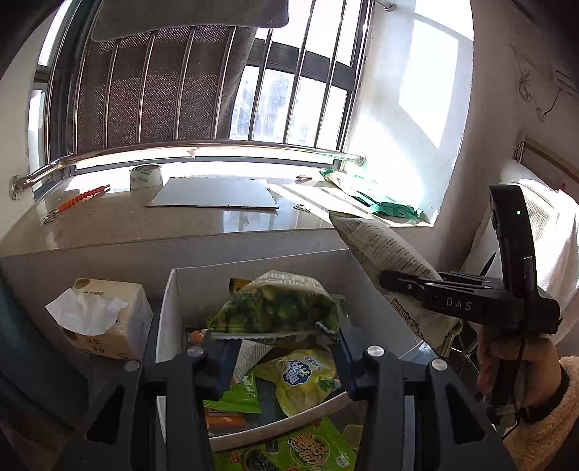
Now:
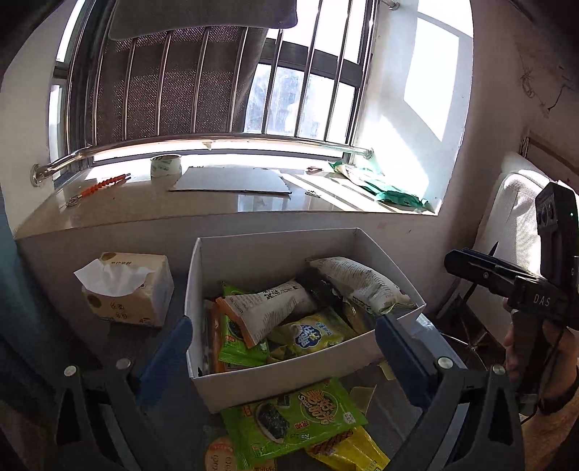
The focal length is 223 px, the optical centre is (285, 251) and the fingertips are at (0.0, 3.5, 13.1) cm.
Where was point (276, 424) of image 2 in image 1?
[265, 470]
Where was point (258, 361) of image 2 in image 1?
[243, 405]
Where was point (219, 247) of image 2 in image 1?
[197, 277]
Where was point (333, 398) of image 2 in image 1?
[325, 441]
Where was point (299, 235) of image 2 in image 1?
[284, 261]
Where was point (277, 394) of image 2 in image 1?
[265, 439]
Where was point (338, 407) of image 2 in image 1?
[331, 451]
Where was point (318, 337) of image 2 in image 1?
[308, 373]
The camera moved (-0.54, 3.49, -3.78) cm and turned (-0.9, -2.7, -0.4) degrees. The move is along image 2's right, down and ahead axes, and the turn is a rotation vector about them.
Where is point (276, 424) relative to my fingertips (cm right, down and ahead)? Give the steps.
Same point in image 1: (265, 470)
Lens distortion: too large to triangulate
Depth ≈ 18.2 cm
Right of the camera ≈ -0.9 cm
Down from the camera ≈ 18.2 cm
From the fingertips = (right, down, depth) - fingertips = (-0.9, 18.2, 18.2) - (0.0, 3.5, 13.1) = (-0.9, 14.7, 5.1) cm
If I closed now, would that point be between the fingertips? no
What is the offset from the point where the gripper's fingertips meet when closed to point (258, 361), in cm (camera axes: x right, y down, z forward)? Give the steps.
Same point in image 1: (243, 405)
Lens distortion: too large to triangulate
Depth ≈ 25.3 cm
Right of the camera ≈ -3.3 cm
Down from the camera ≈ 13.8 cm
From the fingertips = (right, down, depth) - fingertips = (-3.3, 13.8, 25.3) - (0.0, 3.5, 13.1) = (-3.3, 10.3, 12.2) cm
If I closed now, would that point be between the fingertips? no
